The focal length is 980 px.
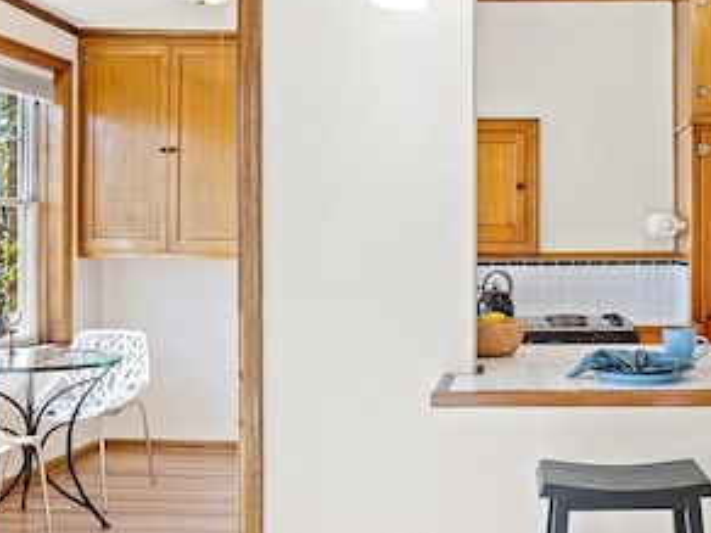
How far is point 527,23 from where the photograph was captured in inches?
203

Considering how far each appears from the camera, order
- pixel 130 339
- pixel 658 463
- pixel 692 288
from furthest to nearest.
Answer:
1. pixel 130 339
2. pixel 692 288
3. pixel 658 463

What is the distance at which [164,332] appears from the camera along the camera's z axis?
5.85 meters

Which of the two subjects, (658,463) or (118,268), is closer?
(658,463)

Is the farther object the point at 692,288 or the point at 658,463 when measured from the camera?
the point at 692,288

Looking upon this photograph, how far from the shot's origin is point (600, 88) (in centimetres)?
507

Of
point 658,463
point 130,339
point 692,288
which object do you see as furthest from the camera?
point 130,339

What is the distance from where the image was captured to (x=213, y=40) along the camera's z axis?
18.4ft

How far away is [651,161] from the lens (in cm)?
503

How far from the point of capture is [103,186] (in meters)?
5.69

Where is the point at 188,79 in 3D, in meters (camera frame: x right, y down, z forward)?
(-0.90, -1.04, 5.63)

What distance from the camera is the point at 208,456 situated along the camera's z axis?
5.69m

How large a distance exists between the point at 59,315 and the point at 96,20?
1.58m

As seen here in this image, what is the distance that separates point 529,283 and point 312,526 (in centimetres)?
287

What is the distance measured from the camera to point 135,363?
530 centimetres

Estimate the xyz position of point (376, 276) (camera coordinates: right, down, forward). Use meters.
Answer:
(0.06, 0.03, 2.61)

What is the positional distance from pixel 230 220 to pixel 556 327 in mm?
1992

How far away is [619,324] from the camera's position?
4577 mm

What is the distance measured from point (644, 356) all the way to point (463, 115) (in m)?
0.80

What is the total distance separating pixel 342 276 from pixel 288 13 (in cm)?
70

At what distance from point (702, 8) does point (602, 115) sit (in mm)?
854

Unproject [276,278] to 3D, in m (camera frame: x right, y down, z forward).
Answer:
(-0.20, 0.03, 2.64)

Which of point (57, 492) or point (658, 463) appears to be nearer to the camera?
point (658, 463)
